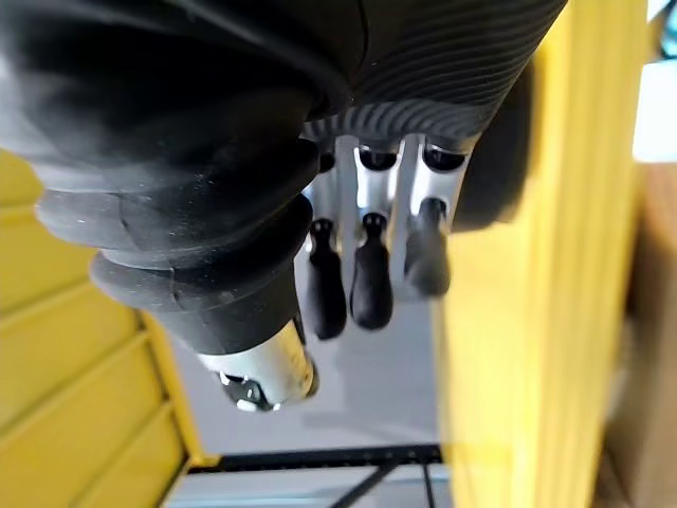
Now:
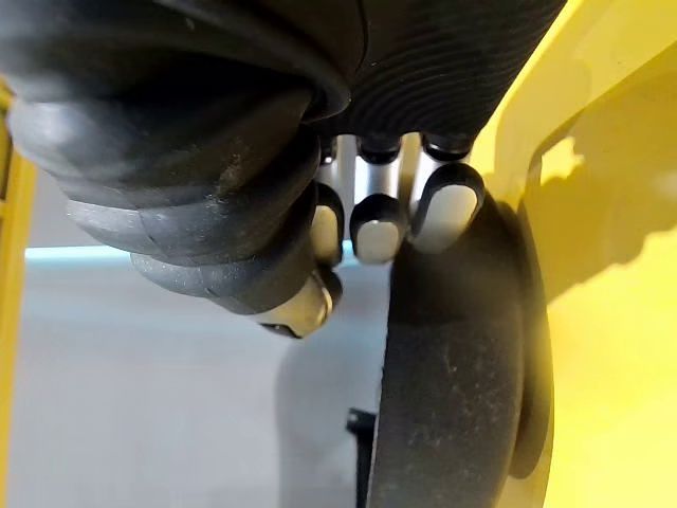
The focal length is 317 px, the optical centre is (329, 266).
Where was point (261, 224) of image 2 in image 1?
on the gripper
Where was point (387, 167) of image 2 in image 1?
moved
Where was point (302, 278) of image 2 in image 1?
on the gripper
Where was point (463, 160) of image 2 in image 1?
on the gripper
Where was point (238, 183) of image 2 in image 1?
on the gripper
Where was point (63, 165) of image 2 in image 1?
on the gripper
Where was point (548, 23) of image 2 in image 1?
on the gripper
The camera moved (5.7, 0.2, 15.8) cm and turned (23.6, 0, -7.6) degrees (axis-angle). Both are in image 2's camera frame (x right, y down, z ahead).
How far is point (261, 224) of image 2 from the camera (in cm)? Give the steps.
Same point in image 1: it moves with the camera, so can't triangulate
Depth by eye ~ 6.5 cm
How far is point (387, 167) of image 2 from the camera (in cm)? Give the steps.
Same point in image 1: it moved, so can't triangulate
Depth by eye ~ 11.2 cm
